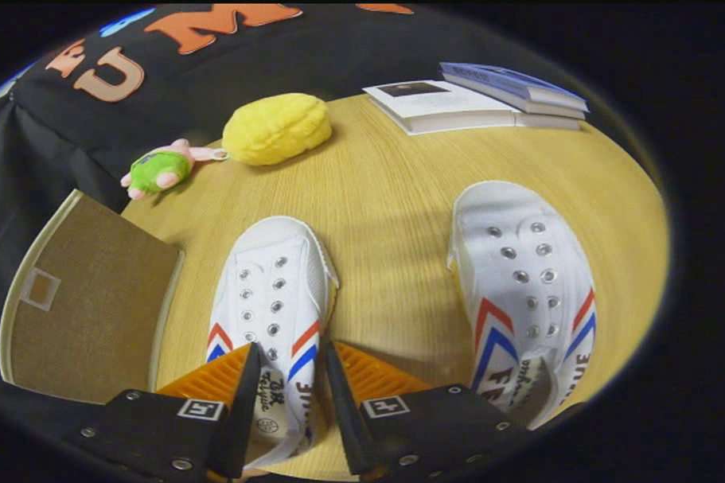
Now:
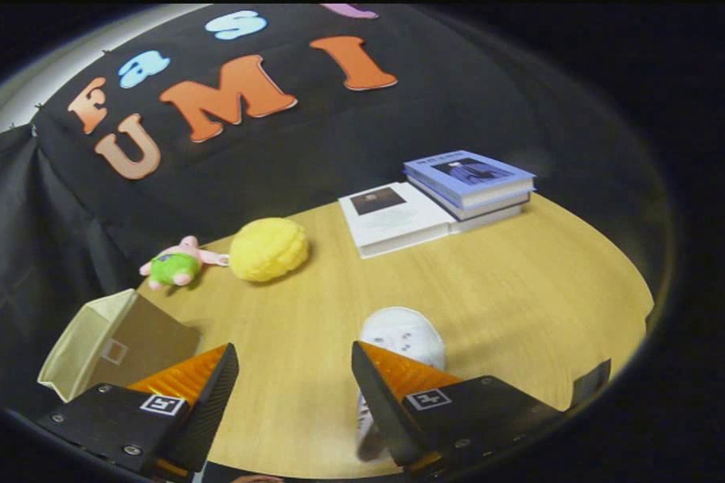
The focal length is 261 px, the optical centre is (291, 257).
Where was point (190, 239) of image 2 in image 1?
[180, 142]
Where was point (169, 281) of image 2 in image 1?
[152, 186]
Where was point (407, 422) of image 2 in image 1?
on the gripper
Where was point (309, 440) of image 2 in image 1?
hidden
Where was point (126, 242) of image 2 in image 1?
[115, 164]
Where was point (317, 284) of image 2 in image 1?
[347, 162]
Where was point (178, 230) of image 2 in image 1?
[168, 140]
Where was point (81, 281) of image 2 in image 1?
hidden
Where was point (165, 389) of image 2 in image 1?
on the gripper
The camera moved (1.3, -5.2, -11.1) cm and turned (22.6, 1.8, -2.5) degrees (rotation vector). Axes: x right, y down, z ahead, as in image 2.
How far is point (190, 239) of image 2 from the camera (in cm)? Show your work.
In image 1: (180, 142)
Lens distortion: too large to triangulate
Depth by eye ≈ 72.3 cm
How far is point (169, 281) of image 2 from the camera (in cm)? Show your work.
In image 1: (152, 186)
Lens distortion: too large to triangulate
Depth by eye ≈ 54.0 cm
